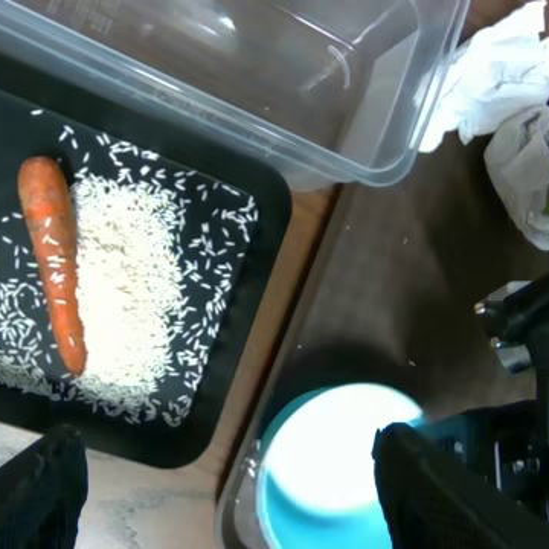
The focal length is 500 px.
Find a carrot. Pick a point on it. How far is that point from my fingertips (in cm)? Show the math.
Where the fingertips would meet: at (221, 450), depth ~ 9.5 cm
Carrot: at (44, 192), depth ~ 27.9 cm
Forward = object depth - fingertip depth = 27.9 - 9.5 = 18.4 cm
Right of the fingertips ~ -10.1 cm
Down from the fingertips ~ -8.0 cm
Distance = sqrt(forward**2 + right**2 + down**2) = sqrt(18.4**2 + (-10.1)**2 + (-8.0)**2) = 22.5 cm
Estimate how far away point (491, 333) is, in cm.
24.8
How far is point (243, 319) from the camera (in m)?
0.320
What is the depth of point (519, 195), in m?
0.344
